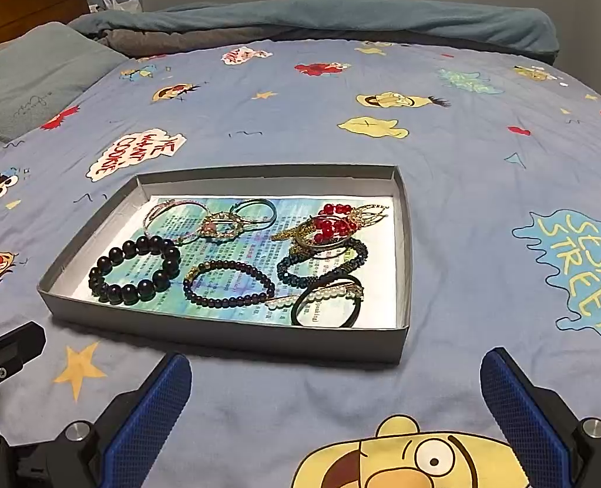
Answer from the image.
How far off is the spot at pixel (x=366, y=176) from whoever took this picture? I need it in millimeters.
338 mm.
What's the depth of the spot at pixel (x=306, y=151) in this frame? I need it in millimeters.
441 mm.
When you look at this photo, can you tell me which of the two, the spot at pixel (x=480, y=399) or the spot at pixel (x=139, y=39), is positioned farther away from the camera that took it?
The spot at pixel (x=139, y=39).
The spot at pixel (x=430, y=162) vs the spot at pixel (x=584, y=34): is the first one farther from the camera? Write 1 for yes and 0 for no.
0
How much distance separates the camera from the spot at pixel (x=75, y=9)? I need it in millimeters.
1263 mm.
